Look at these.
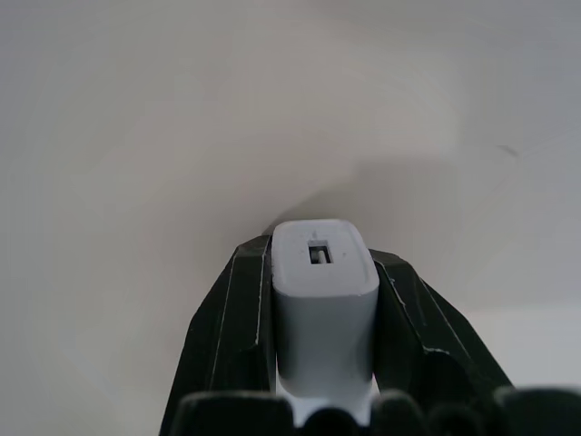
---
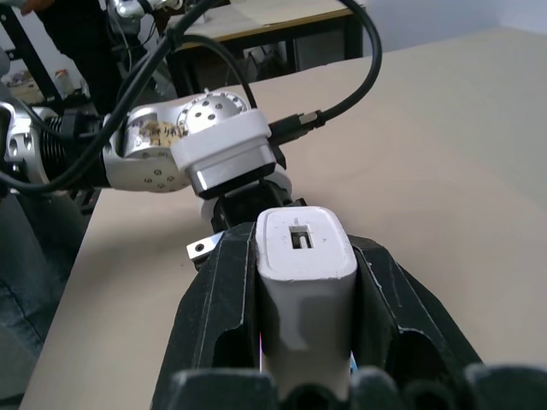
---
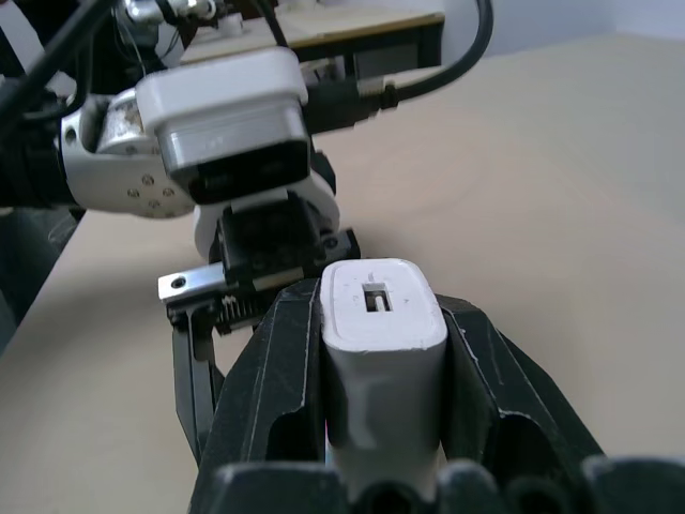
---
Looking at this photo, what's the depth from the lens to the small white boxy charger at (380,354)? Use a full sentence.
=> As far as I can tell, the small white boxy charger at (380,354) is 2.7 inches from the camera.
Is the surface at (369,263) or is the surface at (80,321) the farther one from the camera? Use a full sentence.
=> Of the surface at (369,263) and the surface at (80,321), the camera is farther from the surface at (80,321).
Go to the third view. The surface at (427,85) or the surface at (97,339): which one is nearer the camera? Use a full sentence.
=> Of the surface at (97,339) and the surface at (427,85), the one nearer the lens is the surface at (427,85).
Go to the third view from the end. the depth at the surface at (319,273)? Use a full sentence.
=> The surface at (319,273) appears at a camera distance of 3.0 inches.
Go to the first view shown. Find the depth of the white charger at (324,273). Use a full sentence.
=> Along the camera's viewing axis, the white charger at (324,273) is 3.0 inches out.
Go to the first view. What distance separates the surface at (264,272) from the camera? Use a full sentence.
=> As far as I can tell, the surface at (264,272) is 3.0 inches from the camera.
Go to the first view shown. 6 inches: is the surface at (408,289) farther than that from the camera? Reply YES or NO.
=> NO.
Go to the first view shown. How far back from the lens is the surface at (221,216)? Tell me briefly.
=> The depth of the surface at (221,216) is 4.2 inches.
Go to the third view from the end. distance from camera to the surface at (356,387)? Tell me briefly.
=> The surface at (356,387) is at a depth of 3.1 inches.
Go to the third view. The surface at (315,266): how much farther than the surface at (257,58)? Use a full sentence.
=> How much farther the surface at (315,266) is than the surface at (257,58) from the camera: 1.7 inches.
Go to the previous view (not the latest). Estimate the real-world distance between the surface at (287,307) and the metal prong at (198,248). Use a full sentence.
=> The Euclidean distance from the surface at (287,307) to the metal prong at (198,248) measures 5.7 inches.
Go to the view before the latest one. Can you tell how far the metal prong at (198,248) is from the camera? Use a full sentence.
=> Seen from the camera, the metal prong at (198,248) lies at a depth of 8.2 inches.
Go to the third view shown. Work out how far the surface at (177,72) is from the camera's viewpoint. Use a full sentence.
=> The surface at (177,72) has a depth from the camera of 4.5 inches.
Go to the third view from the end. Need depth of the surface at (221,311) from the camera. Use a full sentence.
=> The surface at (221,311) appears at a camera distance of 2.6 inches.
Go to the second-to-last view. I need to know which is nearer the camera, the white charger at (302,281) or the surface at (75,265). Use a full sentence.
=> Between the white charger at (302,281) and the surface at (75,265), the lens is nearest to the white charger at (302,281).
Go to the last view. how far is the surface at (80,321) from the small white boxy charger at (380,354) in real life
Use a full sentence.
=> As the crow flies, the small white boxy charger at (380,354) to the surface at (80,321) is 9.7 inches.
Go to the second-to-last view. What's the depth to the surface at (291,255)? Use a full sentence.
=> The estimated depth of the surface at (291,255) from the camera is 3.0 inches.
